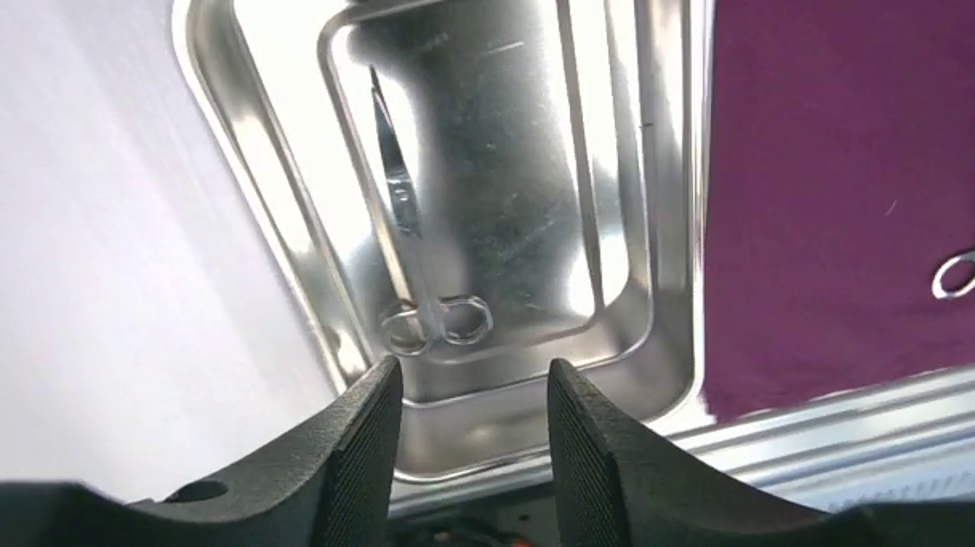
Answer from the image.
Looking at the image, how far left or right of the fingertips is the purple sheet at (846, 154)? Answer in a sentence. Taken left-right from the claw, the purple sheet is located 168 mm to the right.
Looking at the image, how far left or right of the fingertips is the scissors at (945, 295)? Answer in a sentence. Taken left-right from the claw, the scissors at (945, 295) are located 257 mm to the right.
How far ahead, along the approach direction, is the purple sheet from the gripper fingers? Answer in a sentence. For the fingertips to be even with the purple sheet, the arm must advance 146 mm.
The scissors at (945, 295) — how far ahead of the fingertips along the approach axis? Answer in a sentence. The scissors at (945, 295) lie ahead of the gripper tips, along the gripper axis, by 134 mm.
